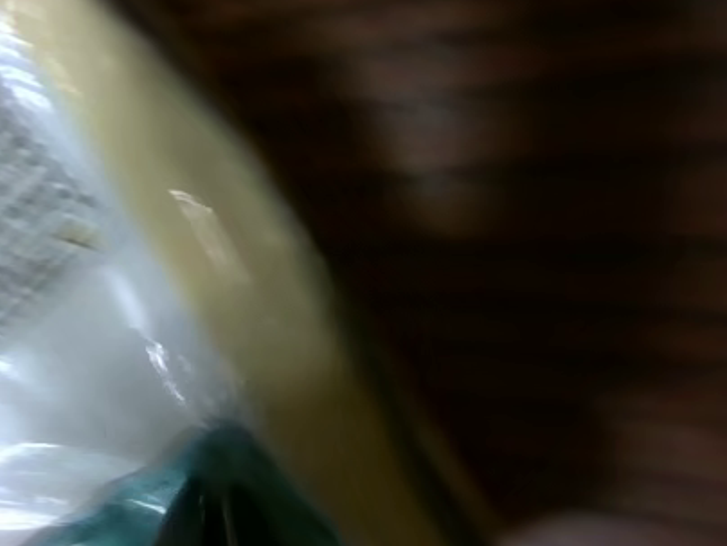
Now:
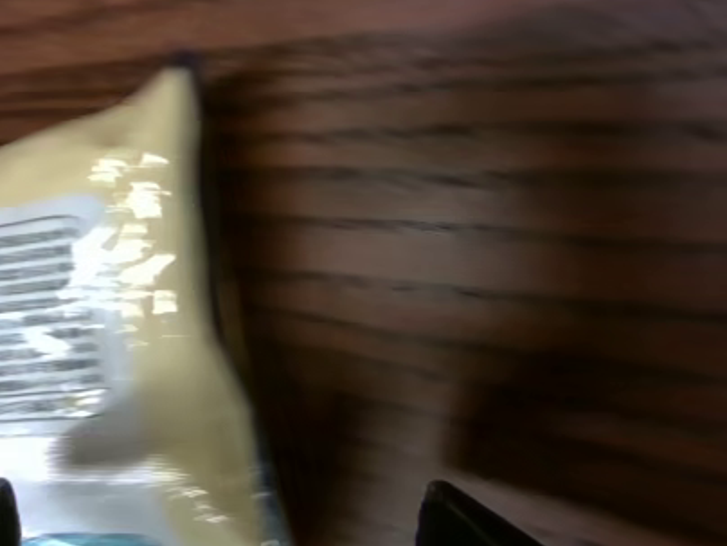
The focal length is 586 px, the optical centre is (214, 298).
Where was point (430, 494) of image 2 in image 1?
on the gripper
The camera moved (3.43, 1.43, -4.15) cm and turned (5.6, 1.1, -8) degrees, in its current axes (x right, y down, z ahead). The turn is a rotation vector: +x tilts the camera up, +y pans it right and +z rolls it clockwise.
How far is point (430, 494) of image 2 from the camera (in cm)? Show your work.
Match in image 1: it moves with the camera, so can't triangulate
Depth ≈ 9.0 cm
